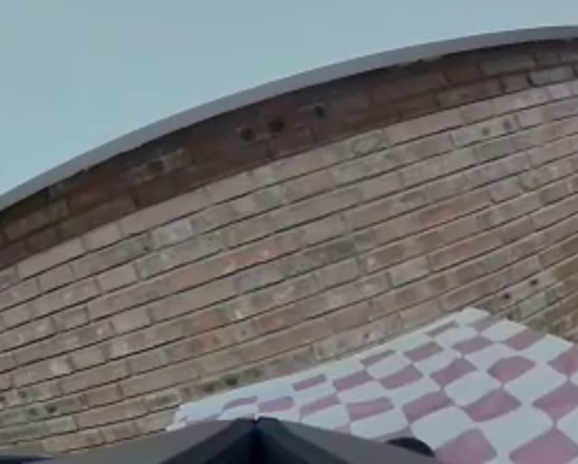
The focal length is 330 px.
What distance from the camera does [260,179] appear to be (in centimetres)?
82.6

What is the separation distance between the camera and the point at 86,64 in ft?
2.180

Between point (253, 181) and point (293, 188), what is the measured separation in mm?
100

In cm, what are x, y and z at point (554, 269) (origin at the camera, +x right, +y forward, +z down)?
(81.4, 87.4, 10.0)

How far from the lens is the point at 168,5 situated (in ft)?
2.228

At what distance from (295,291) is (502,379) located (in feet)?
1.624

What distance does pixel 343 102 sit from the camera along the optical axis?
2.767 feet

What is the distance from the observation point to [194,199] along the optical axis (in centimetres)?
81.5

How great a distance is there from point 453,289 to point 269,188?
22.07 inches

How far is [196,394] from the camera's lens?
80.0 centimetres

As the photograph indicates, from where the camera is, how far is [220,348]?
31.82 inches

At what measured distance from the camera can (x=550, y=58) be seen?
892 millimetres

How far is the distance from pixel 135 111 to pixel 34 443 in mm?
1053

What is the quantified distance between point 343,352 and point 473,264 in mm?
429

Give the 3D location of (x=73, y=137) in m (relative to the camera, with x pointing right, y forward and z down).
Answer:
(-0.486, 0.664, -0.224)

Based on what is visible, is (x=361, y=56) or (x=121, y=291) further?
(x=121, y=291)

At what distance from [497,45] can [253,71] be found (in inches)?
27.70

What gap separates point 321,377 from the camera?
750 mm

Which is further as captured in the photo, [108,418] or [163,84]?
[108,418]

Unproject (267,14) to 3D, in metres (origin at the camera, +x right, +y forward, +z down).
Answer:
(-0.044, 0.697, -0.500)

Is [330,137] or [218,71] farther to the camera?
[330,137]
